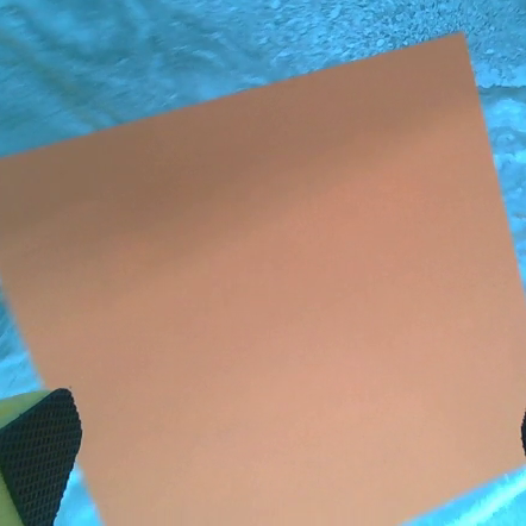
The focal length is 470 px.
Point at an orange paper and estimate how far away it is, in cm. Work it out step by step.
Pixel: (265, 281)
Edge pixels: (47, 382), (513, 255)
Apparent span = sqrt((513 - 47)^2 + (382 - 255)^2) = 483 px
Actual span: about 19.0 cm
Depth = focal length * actual span / apparent span = 470 * 19.0 / 483 = 18.5 cm
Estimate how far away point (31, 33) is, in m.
0.15
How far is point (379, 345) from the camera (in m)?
0.19
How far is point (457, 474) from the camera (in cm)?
20.4
